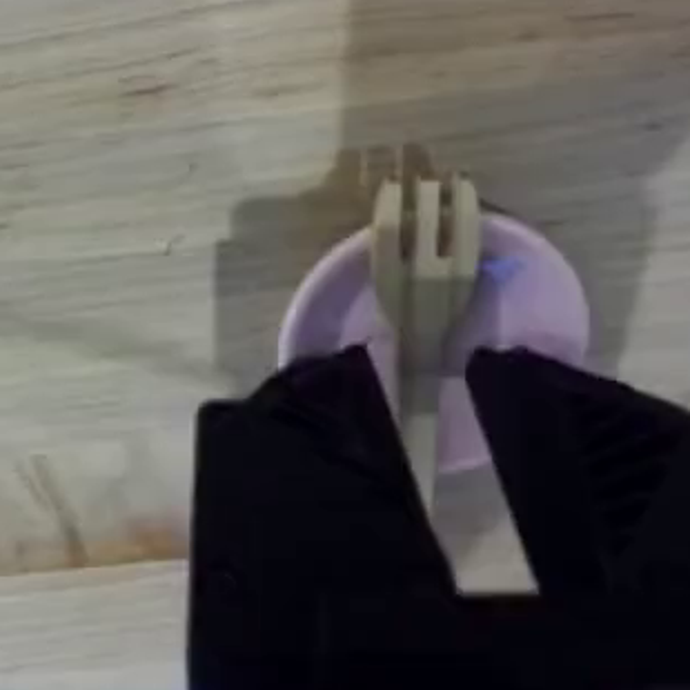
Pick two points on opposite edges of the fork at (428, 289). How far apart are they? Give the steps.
Physical size ≈ 7.9 cm
Opposite edges: (420, 147), (438, 444)
Size in pixels = √((438 - 420)² + (444 - 147)²) = 298 px
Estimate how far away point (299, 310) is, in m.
0.202
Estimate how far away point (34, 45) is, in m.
0.182
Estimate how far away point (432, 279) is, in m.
0.191
